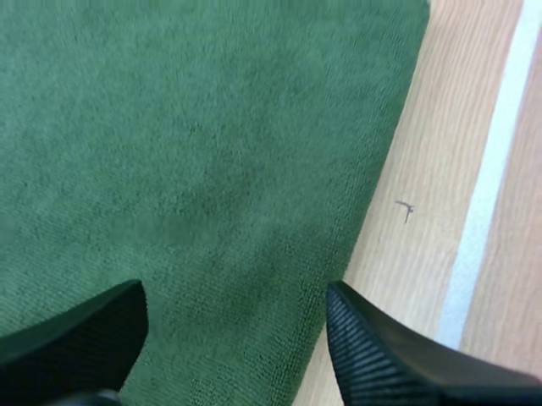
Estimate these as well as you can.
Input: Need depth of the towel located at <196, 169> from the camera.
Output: 0.178 meters or so.
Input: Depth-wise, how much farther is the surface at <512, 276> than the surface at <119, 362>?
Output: 0.061 meters behind.
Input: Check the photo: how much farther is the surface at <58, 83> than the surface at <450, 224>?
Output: I'd say 0.030 meters.
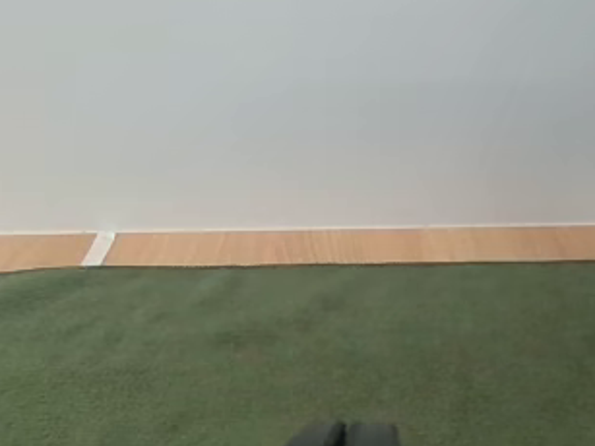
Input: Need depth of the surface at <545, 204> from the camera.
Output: 0.481 meters or so.
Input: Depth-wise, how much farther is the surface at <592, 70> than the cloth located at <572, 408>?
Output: 0.117 meters behind.
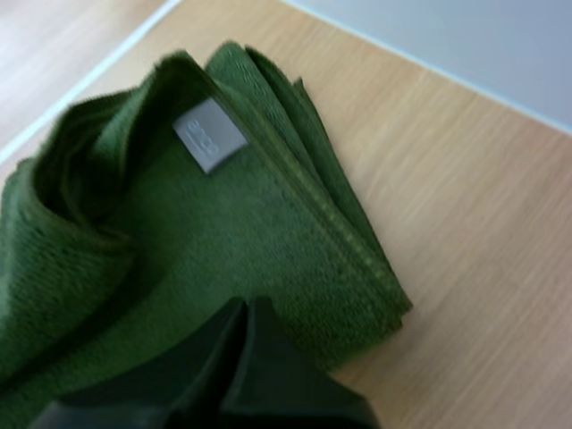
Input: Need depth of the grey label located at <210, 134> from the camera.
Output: 0.161 meters or so.
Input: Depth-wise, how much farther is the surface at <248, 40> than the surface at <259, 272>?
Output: 0.093 meters behind.
